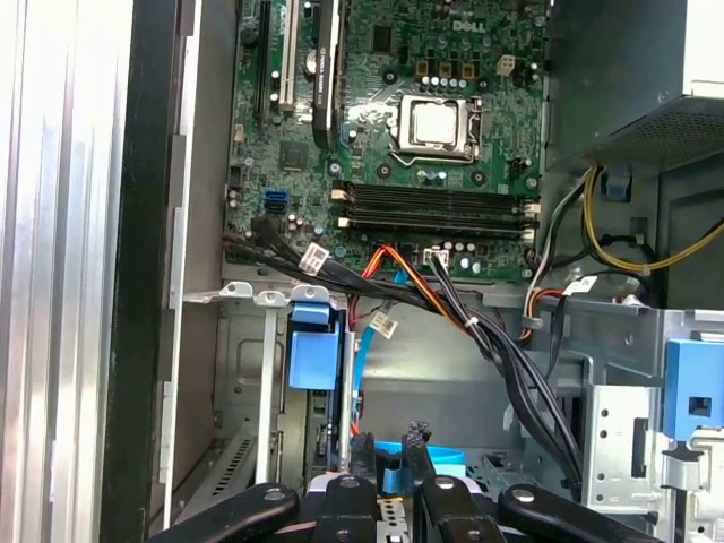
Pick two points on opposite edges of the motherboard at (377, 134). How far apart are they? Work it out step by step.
Physical size ≈ 24.4 cm
Endpoints: (232, 128), (540, 141)
Apparent size = sqrt((540 - 232)^2 + (141 - 128)^2) = 308 px
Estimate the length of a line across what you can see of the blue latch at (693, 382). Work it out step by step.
Physical size ≈ 4.3 cm
Endpoints: (693, 341), (693, 433)
Apparent size = 433 - 341 = 92 px
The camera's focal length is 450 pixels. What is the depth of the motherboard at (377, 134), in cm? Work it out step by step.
Depth = focal length * physical size / apparent size = 450 * 24.4 / 308 = 35.6 cm
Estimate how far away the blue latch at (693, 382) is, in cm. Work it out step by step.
Depth = focal length * physical size / apparent size = 450 * 4.3 / 92 = 21.0 cm
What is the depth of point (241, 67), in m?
0.346
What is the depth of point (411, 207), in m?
0.345
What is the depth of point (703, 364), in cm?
20.3
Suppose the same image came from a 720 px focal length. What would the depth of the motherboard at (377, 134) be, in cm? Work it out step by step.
Depth = focal length * physical size / apparent size = 720 * 24.4 / 308 = 57.0 cm
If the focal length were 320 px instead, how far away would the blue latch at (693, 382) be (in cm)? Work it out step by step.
Depth = focal length * physical size / apparent size = 320 * 4.3 / 92 = 15.0 cm
